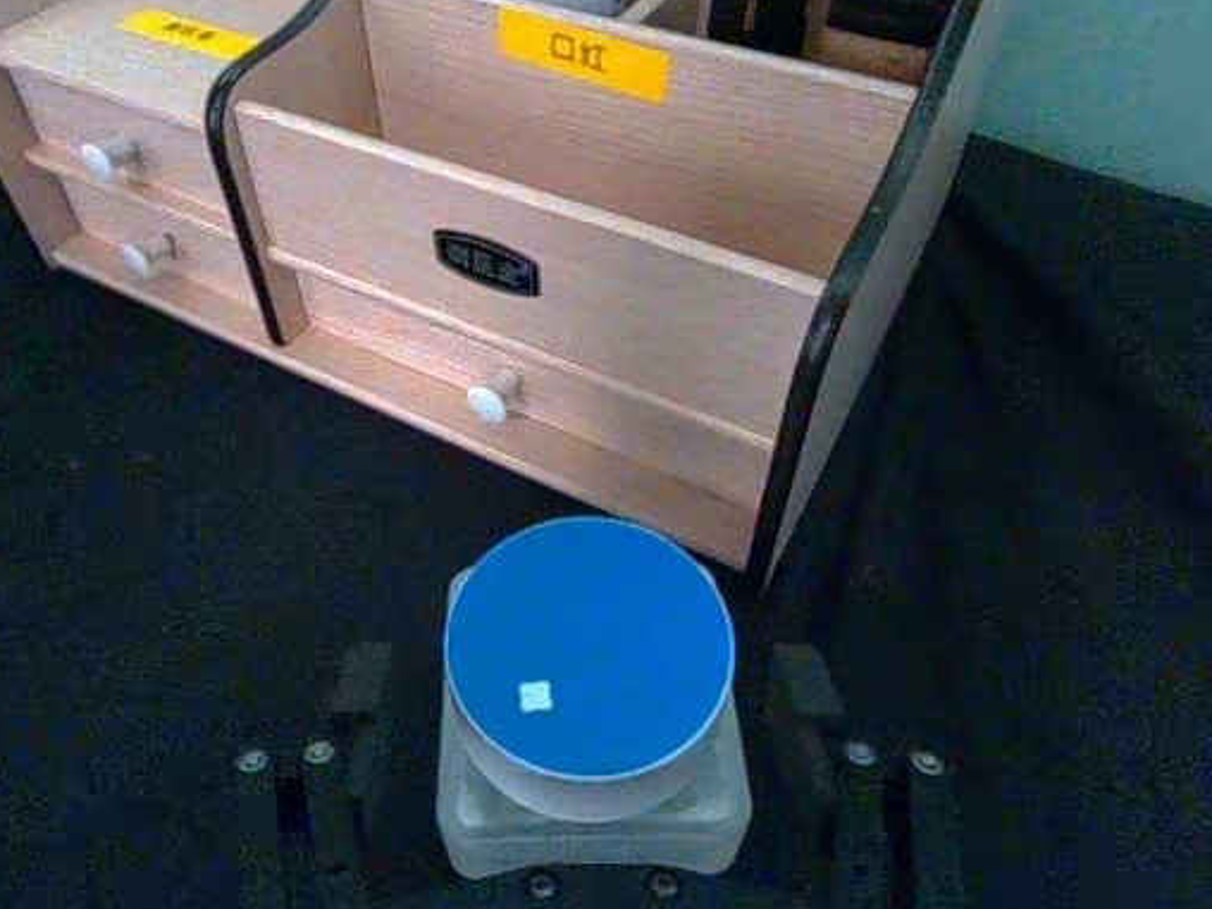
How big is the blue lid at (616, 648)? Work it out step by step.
Actual size ≈ 5.1 cm
Edges: (447, 648), (733, 648)
Size in the image = 733 − 447 = 286 px
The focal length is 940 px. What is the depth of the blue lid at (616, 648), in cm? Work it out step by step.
Distance from the camera = focal length × actual size / size in the image = 940 × 5.1 / 286 = 16.8 cm
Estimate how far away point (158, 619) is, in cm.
24.2
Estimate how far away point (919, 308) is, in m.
0.311
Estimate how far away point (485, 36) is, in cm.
25.8
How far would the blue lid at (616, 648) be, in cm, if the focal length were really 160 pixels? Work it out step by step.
Distance from the camera = focal length × actual size / size in the image = 160 × 5.1 / 286 = 2.9 cm
